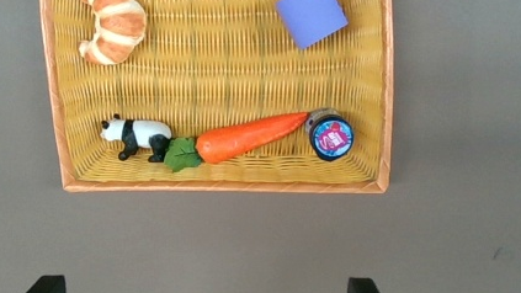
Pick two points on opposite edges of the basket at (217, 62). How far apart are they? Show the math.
Physical span ≈ 40.0 cm
Edges: (47, 68), (392, 68)
Span in pixels = 392 - 47 = 345 px
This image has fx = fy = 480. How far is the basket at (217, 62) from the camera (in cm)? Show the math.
Depth = focal length * physical span / span in pixels = 480 * 40.0 / 345 = 55.7 cm
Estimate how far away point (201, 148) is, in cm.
59.6
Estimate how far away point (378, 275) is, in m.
0.650
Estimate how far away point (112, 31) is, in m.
0.552
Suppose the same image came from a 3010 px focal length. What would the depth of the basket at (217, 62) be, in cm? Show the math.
Depth = focal length * physical span / span in pixels = 3010 * 40.0 / 345 = 349.0 cm
